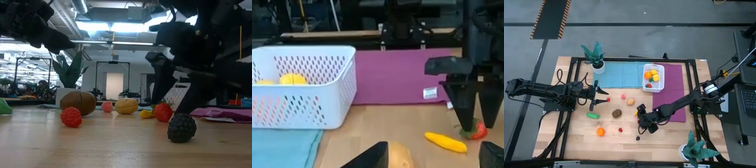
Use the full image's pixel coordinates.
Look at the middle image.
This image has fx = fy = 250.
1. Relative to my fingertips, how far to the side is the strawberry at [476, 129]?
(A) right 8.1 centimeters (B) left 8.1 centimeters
A
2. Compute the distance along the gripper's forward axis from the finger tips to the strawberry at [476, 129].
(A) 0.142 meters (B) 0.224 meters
B
